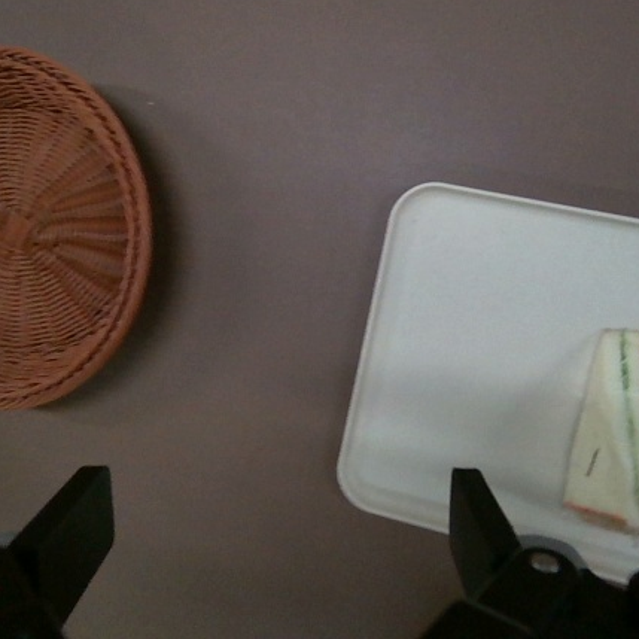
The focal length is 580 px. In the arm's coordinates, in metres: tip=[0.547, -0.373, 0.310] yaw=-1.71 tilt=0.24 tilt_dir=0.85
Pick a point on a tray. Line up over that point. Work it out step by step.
Tray: at (504, 298)
Where the gripper would land: (389, 342)
Offset right in the picture ≈ 0.088 m
Offset up in the picture ≈ 0.035 m
Picture right, in the arm's axes = (cos(yaw), sin(yaw)) = (cos(-1.71), sin(-1.71)) = (-0.139, -0.990)
Picture up, in the arm's axes = (-sin(yaw), cos(yaw)) = (0.990, -0.139)
Move = offset right * picture right + offset up * picture up = 0.088 * (-0.139, -0.990) + 0.035 * (0.990, -0.139) = (0.022, -0.092) m
Target = tip + move = (0.547, -0.373) + (0.022, -0.092) = (0.569, -0.465) m
Distance to move = sqrt(0.022^2 + (-0.092)^2) = 0.095 m
Lined up already (within 0.02 m)? 0.095 >= 0.02, so no
